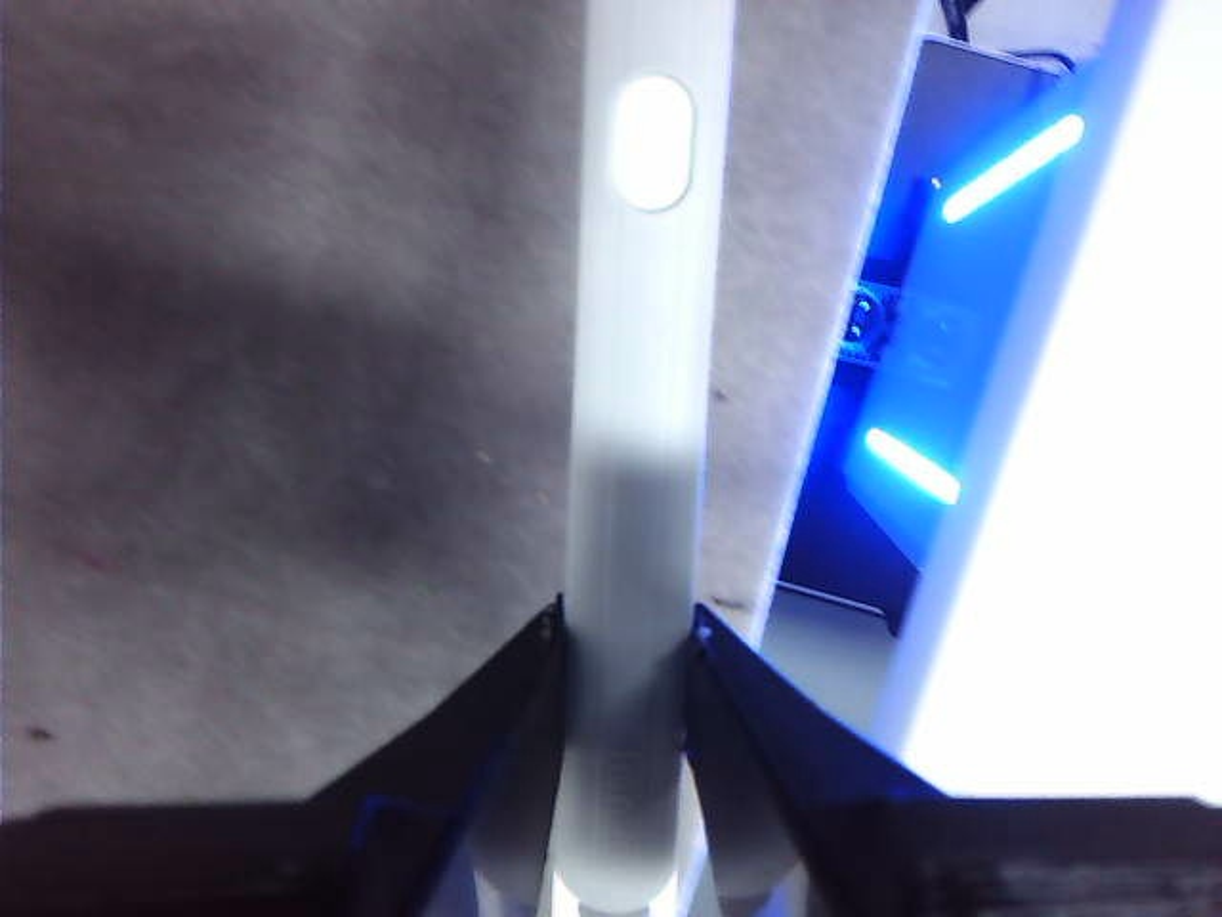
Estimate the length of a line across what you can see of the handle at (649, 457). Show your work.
Actual span ≈ 1.7 cm
Edge pixels: (572, 454), (703, 460)
Span in pixels = √((703 − 572)² + (460 − 454)²) = 131 px
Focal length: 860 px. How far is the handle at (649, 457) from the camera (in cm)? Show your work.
Distance from the camera = focal length × actual span / span in pixels = 860 × 1.7 / 131 = 11.2 cm
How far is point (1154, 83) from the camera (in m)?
0.183
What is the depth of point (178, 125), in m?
0.182
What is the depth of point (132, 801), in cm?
20.2
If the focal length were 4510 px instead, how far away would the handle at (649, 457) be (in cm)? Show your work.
Distance from the camera = focal length × actual span / span in pixels = 4510 × 1.7 / 131 = 58.5 cm
